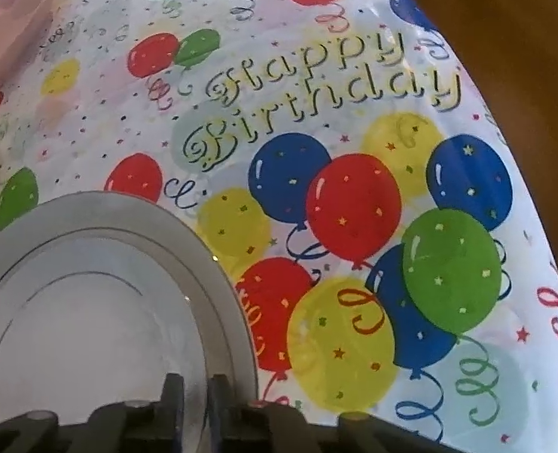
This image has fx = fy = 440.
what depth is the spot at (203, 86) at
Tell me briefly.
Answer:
Its depth is about 26.7 cm.
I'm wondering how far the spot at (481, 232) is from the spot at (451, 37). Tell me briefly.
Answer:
They're about 129.7 cm apart.
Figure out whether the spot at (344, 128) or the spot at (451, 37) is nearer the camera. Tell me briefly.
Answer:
The spot at (344, 128) is nearer the lens.
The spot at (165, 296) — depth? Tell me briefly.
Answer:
The camera is 16.3 cm from the spot at (165, 296).
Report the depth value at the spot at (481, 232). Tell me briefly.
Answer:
I'd say 18.1 cm.
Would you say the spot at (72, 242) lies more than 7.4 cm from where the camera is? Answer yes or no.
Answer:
Yes
